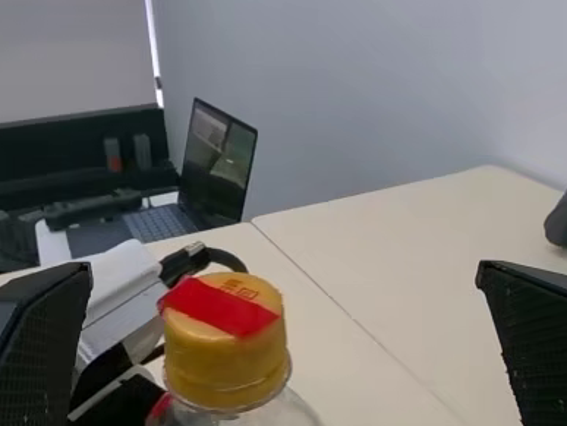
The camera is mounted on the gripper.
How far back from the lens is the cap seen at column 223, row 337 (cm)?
The depth is 11.7 cm.

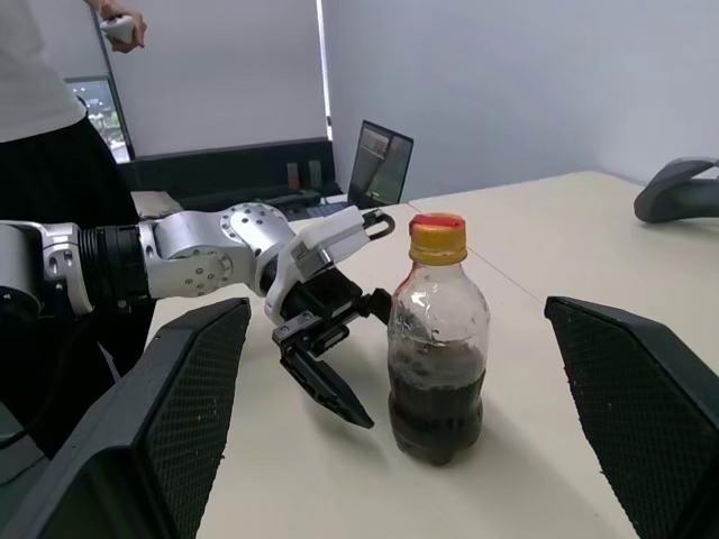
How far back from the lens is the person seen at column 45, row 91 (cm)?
The depth is 73.2 cm.

